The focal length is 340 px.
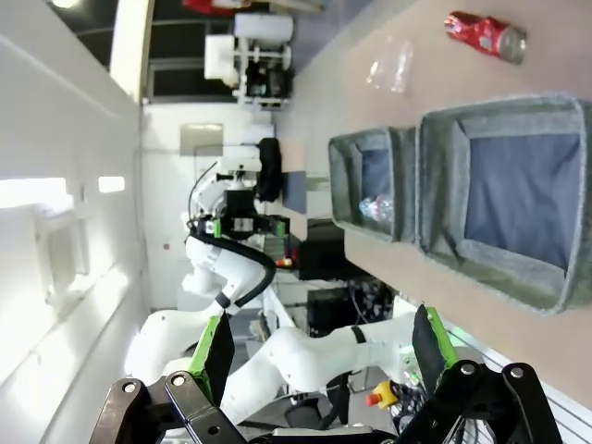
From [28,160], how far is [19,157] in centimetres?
11.9

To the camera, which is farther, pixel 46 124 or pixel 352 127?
pixel 46 124

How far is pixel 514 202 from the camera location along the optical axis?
15.08 inches

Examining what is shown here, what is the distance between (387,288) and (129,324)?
3379 millimetres

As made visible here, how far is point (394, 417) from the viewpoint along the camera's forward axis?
0.952 m

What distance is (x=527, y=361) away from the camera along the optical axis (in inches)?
14.07

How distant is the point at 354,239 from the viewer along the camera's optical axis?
92.3 cm

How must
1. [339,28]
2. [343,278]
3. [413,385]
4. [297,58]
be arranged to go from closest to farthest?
[413,385]
[343,278]
[339,28]
[297,58]

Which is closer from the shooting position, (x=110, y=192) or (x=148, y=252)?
(x=110, y=192)

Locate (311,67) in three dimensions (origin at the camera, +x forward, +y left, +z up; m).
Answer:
(3.642, -0.201, 1.865)

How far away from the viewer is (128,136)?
442.6 centimetres

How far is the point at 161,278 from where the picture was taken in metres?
5.370

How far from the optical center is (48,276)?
6.941ft

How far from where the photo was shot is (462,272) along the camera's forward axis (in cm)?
41.4

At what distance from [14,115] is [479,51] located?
8.179 ft

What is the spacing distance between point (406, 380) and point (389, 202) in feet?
1.621

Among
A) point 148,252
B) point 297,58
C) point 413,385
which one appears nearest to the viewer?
point 413,385

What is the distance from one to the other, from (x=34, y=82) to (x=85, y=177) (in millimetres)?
1320

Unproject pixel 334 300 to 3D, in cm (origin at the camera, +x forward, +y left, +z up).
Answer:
(300.8, -36.4, -64.0)

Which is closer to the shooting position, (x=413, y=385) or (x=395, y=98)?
(x=395, y=98)

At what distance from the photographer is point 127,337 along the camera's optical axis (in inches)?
152.26

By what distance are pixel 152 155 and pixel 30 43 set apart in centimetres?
361.9

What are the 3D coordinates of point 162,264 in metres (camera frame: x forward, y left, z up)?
(5.361, 2.189, -0.583)
